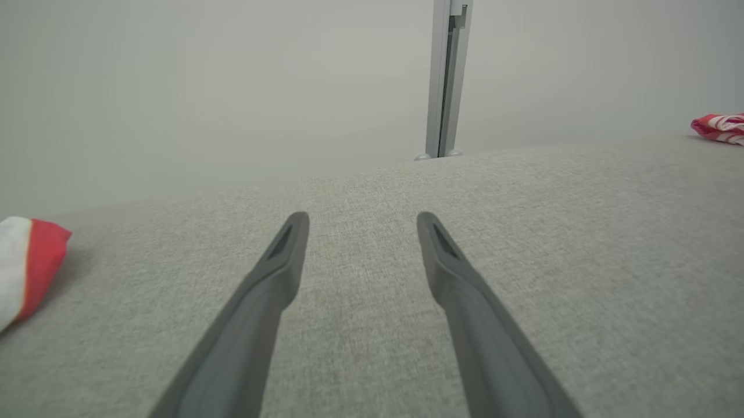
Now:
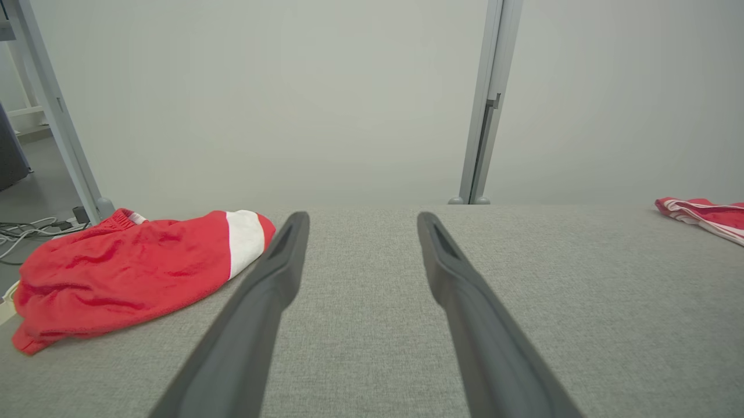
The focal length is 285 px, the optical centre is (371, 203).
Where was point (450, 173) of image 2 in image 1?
[411, 123]
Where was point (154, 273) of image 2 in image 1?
out of view
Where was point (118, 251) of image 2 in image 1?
out of view
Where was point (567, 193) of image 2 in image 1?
[550, 133]
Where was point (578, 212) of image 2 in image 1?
[609, 147]
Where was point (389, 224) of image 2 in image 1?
[321, 204]
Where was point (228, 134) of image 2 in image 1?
[84, 101]
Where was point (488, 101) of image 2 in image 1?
[452, 18]
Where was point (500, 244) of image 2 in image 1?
[527, 213]
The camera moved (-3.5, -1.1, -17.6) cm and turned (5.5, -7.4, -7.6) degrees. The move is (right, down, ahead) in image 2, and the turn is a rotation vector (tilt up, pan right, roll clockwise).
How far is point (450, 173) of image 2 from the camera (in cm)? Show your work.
Same point in image 1: (411, 123)
Lens distortion: small
Corrected for the turn = (411, 123) rotated by (-5.5, 7.4, 7.6) degrees = (457, 158)
Shift in y = 158 - 173 = -15 px
Pixels from centre = 158 - 203 = -45 px
Depth = (focal length · move down - pixels from centre · move ahead) / shift = (285 · (-1.1) - (-45) · (-17.6)) / (-15) = (-313.5 - 792) / (-15) = -1105.5 / (-15) = 73.7 cm
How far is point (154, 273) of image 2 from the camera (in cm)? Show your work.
Same point in image 1: out of view, so can't triangulate
Depth ≈ 27.4 cm
